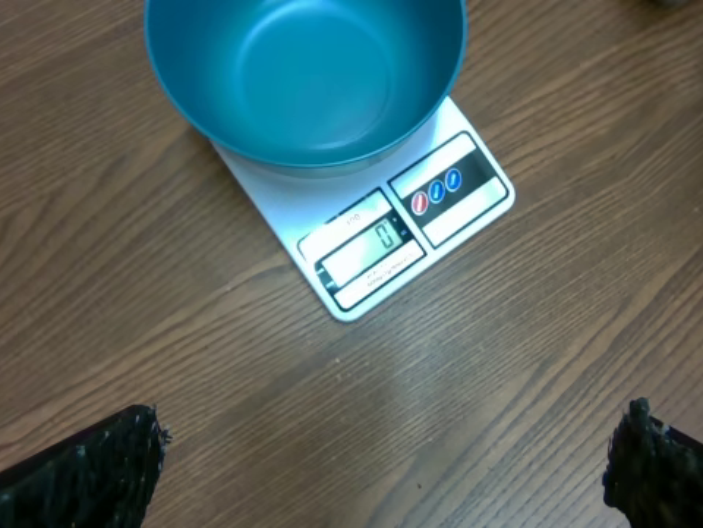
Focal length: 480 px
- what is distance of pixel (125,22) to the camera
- 36.5 cm.
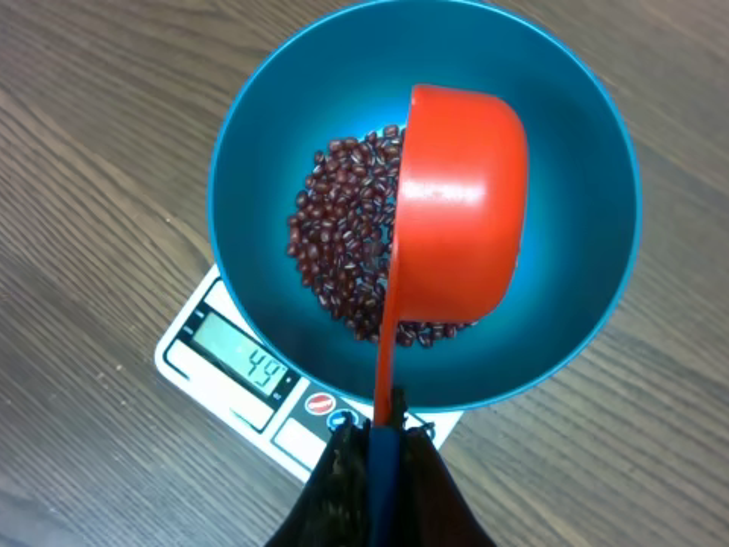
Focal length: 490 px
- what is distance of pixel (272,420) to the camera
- 25.9 cm.
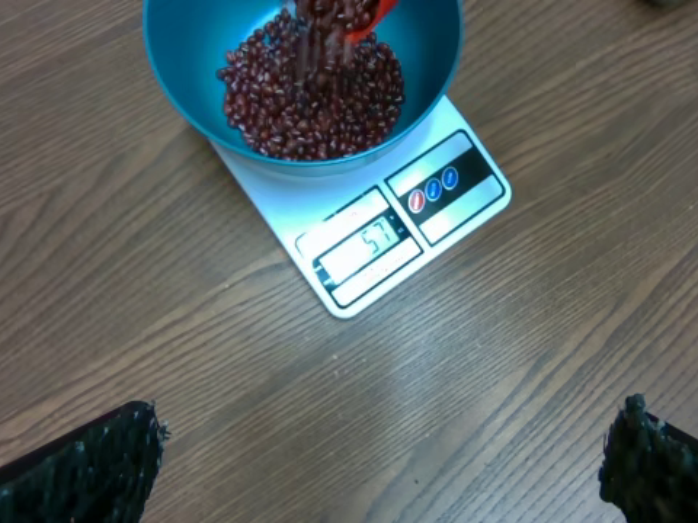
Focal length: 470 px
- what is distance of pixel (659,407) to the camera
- 30.9 cm.
